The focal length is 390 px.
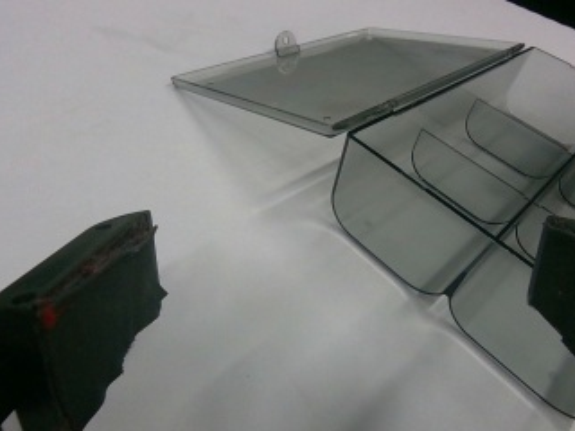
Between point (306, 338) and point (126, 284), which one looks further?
point (306, 338)

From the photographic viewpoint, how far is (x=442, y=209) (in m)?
0.124

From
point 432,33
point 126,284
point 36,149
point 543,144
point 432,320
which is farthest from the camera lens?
point 432,33

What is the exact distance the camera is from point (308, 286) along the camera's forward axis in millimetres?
149

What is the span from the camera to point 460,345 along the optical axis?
0.458 feet

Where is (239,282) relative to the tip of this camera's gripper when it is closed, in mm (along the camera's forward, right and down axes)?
(34, -33, 18)

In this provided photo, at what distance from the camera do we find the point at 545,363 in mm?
126

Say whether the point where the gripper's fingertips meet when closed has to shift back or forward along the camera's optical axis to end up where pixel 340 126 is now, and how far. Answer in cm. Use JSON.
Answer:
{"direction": "forward", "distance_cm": 3.5}

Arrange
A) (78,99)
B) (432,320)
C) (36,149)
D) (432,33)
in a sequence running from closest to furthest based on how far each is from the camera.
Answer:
(432,320) → (36,149) → (78,99) → (432,33)

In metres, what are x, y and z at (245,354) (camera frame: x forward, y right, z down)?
(0.128, -0.014, 0.046)

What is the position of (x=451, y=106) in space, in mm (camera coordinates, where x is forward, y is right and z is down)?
(198, 86, -57)

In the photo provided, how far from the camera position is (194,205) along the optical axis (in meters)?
0.169

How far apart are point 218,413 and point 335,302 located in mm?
55

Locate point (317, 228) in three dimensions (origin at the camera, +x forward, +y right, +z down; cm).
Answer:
(16.9, 1.3, 0.6)

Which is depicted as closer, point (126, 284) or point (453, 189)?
point (126, 284)

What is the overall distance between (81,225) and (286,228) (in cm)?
8.0

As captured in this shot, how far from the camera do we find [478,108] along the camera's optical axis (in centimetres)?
22.7

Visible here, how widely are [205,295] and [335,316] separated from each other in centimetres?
4.7

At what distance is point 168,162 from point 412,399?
0.142m

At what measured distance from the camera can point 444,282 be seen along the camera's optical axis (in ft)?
0.470

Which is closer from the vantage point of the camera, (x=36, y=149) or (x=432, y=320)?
(x=432, y=320)

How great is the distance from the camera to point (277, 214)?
172mm

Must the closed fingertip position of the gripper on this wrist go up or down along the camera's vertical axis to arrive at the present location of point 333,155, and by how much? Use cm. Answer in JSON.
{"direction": "up", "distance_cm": 3.9}

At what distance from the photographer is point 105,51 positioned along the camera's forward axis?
0.805ft

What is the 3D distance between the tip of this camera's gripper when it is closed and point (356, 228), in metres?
0.052

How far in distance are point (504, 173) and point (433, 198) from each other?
0.118m

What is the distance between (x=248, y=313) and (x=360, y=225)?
0.187 ft
